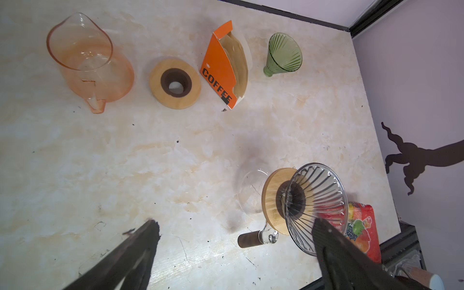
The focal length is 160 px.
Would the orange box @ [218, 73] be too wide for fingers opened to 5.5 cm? yep
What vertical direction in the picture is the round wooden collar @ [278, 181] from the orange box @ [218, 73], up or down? down
